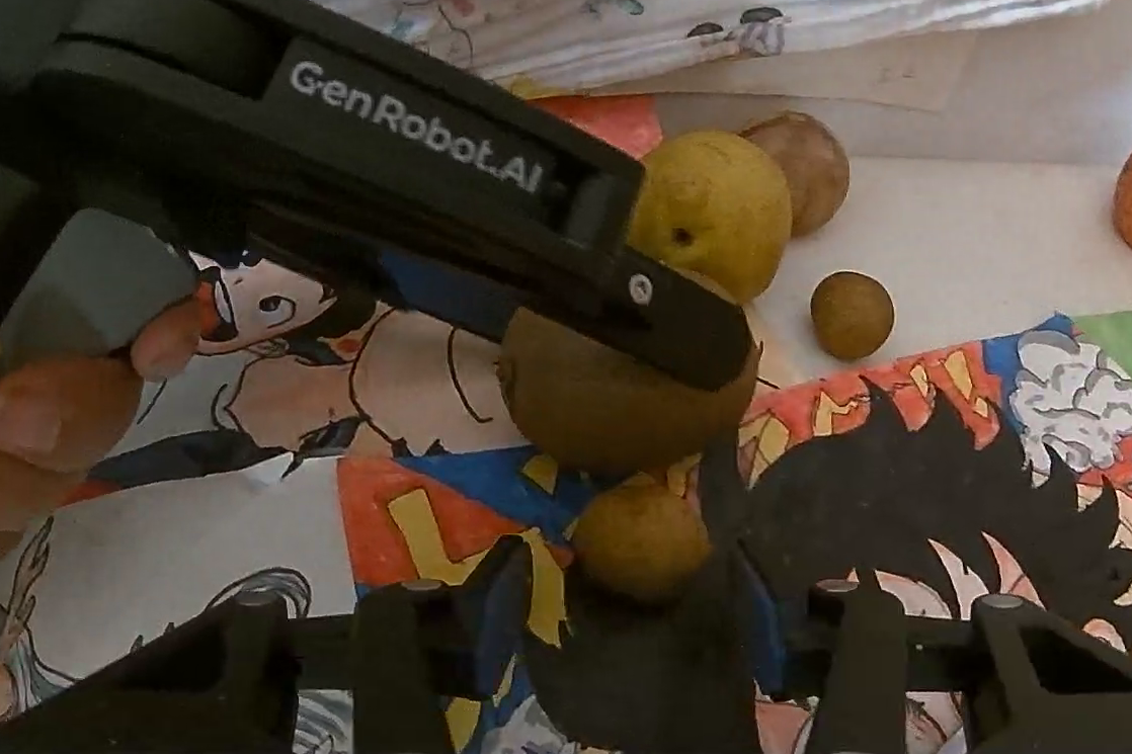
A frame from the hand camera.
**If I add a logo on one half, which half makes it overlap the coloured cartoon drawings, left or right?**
right

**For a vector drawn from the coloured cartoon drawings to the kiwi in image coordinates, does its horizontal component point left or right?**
left

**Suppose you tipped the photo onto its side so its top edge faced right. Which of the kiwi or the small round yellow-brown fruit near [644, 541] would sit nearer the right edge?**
the kiwi

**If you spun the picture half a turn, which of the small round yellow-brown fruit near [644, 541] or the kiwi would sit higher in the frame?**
the small round yellow-brown fruit

